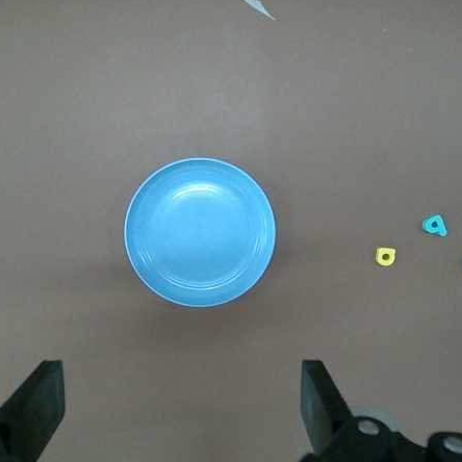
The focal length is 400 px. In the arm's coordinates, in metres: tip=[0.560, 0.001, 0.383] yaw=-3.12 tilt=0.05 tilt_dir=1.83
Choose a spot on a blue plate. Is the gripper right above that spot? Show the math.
Blue plate: pixel (200, 223)
Going straight down, the gripper lands at: (198, 224)
Gap right in the picture ~ 0.002 m
Gap up in the picture ~ 0.003 m
Picture right, in the arm's axes = (cos(yaw), sin(yaw)) = (cos(-3.12), sin(-3.12)) = (-1.000, -0.022)
Picture up, in the arm's axes = (-sin(yaw), cos(yaw)) = (0.022, -1.000)
Move = gap right * picture right + gap up * picture up = 0.002 * (-1.000, -0.022) + 0.003 * (0.022, -1.000) = (-0.002, -0.003) m
Goal = tip + move = (0.560, 0.001) + (-0.002, -0.003) = (0.558, -0.002) m
Length of the move = sqrt((-0.002)**2 + (-0.003)**2) = 0.004 m
Lined up (within 0.02 m)? 0.004 < 0.02, so yes
